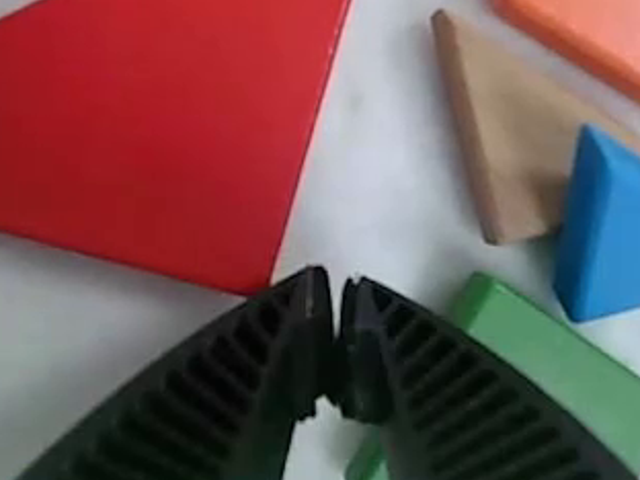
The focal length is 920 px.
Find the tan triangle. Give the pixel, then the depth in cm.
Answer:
(503, 132), 12.7 cm

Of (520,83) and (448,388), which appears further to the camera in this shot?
(520,83)

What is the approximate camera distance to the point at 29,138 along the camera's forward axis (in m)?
0.117

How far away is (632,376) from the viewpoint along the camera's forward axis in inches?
4.85

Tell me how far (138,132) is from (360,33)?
35mm

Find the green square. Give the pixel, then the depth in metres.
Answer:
(575, 384), 0.123 metres

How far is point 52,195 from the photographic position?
0.384ft

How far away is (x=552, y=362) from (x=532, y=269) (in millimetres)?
16

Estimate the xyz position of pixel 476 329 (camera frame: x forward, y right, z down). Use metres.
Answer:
(0.121, 0.021, 0.012)

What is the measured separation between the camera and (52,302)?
0.129 m

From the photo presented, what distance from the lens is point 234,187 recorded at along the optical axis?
0.119 m

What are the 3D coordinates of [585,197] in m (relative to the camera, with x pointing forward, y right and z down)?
(0.122, 0.036, -0.006)

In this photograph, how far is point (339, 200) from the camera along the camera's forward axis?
0.429 ft

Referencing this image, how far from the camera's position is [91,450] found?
0.295 ft

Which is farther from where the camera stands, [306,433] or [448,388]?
[306,433]

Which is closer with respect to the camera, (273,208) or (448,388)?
(448,388)

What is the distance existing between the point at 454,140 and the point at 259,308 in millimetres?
39

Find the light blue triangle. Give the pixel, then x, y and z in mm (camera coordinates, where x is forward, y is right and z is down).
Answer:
[638, 232], at (120, 42, -1)

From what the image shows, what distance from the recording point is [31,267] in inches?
5.05

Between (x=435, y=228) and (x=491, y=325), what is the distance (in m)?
0.018
